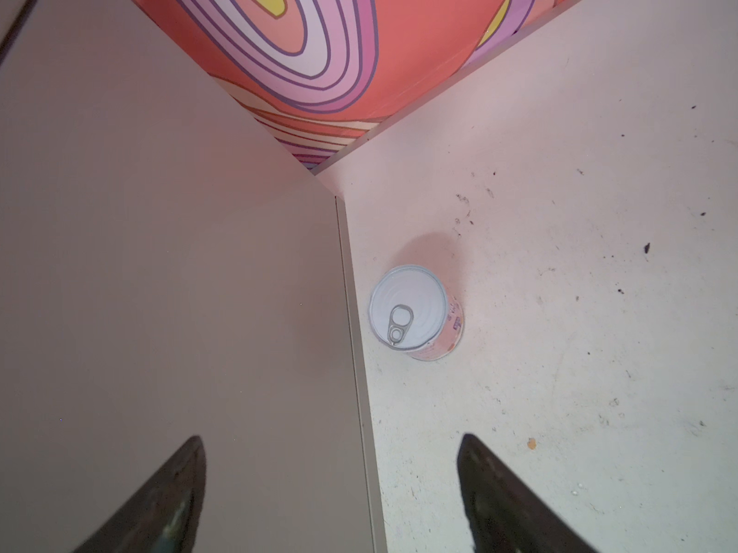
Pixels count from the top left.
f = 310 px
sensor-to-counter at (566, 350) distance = 27.7 centimetres
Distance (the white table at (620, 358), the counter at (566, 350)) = 3.2 centimetres
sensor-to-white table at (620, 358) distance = 26.1 centimetres
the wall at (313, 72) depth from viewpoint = 40.5 centimetres
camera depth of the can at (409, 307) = 28.5 centimetres
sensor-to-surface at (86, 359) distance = 12.5 centimetres
